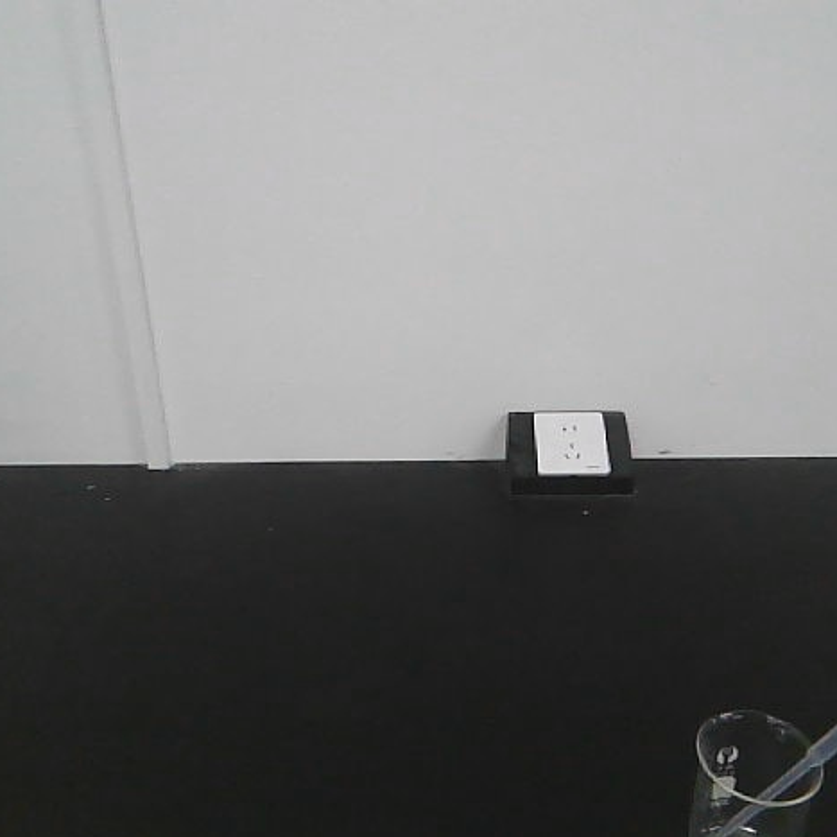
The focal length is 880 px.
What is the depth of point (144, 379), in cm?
106.1
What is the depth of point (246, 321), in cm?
103.7
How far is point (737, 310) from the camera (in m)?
1.053
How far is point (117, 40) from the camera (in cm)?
91.6
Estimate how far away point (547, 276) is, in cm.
102.8
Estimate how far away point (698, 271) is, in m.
1.028
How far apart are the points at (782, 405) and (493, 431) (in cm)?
36.5
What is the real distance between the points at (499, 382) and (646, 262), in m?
0.225
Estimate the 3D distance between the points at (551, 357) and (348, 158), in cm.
32.9
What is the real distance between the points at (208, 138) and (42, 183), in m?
0.195
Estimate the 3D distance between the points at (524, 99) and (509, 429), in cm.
38.7
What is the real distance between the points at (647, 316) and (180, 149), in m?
0.562
